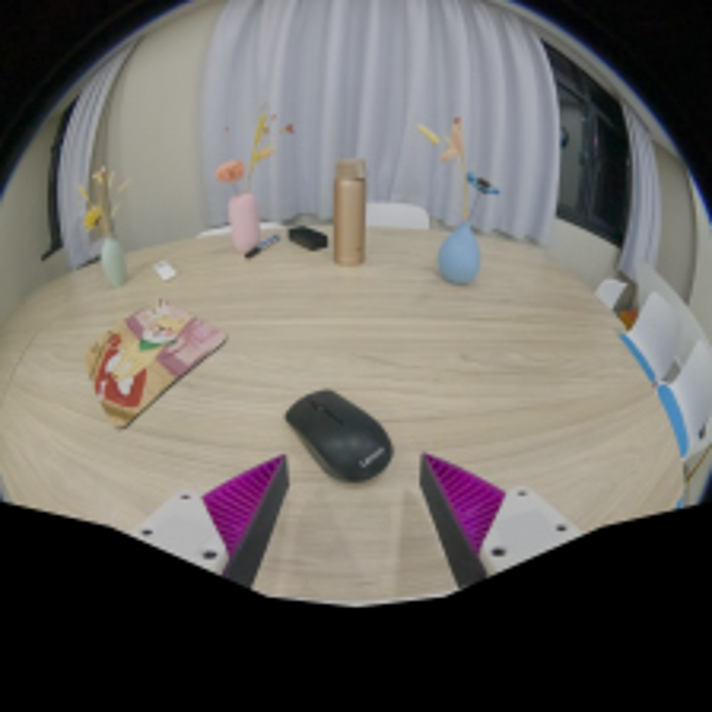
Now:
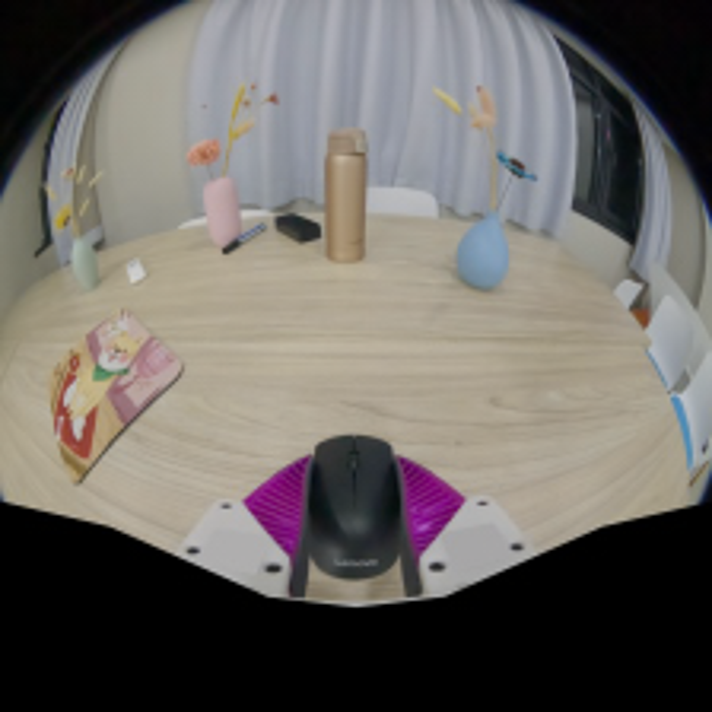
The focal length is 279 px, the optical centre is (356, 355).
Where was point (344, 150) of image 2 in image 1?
[349, 177]
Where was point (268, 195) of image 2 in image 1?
[277, 209]
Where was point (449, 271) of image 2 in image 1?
[433, 271]
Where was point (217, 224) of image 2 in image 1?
[240, 233]
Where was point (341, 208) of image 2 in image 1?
[346, 222]
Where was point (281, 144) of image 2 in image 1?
[287, 163]
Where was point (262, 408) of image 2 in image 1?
[293, 359]
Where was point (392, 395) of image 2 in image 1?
[387, 351]
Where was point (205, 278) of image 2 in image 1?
[234, 276]
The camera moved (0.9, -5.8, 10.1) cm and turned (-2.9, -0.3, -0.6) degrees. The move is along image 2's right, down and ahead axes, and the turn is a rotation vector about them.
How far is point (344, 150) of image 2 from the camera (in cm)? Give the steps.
Match in image 1: (349, 177)
Lens distortion: too large to triangulate
Depth ≈ 31.0 cm
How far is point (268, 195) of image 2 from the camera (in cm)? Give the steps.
Match in image 1: (277, 209)
Lens distortion: too large to triangulate
Depth ≈ 83.8 cm
